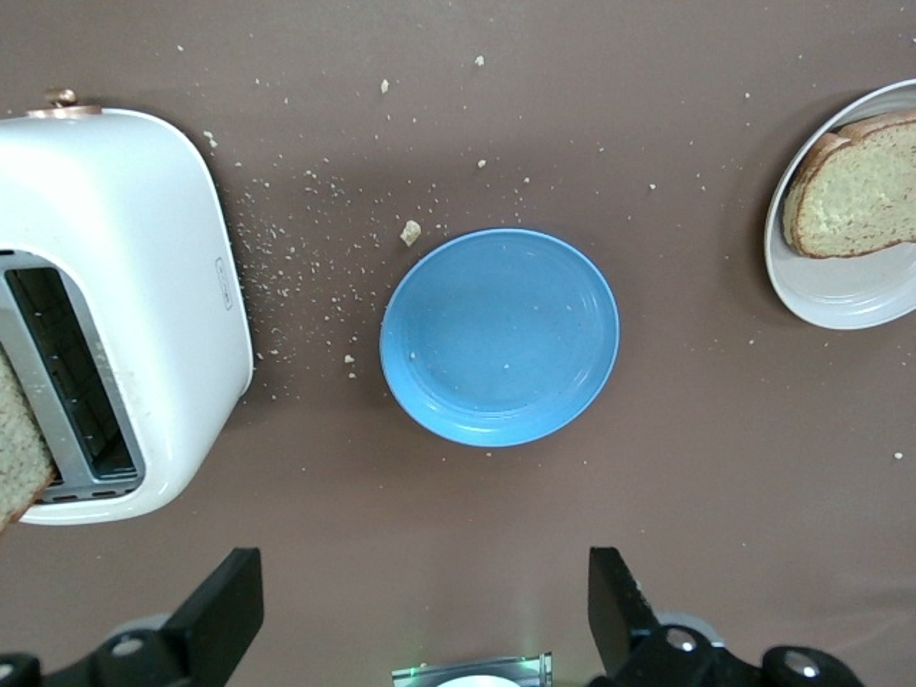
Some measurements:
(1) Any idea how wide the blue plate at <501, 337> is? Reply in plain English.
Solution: 19.8 cm wide.
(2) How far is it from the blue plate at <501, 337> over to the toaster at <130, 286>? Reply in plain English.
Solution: Roughly 28.1 cm.
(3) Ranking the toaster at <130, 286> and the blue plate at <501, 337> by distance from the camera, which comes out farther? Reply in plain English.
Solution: That's the blue plate.
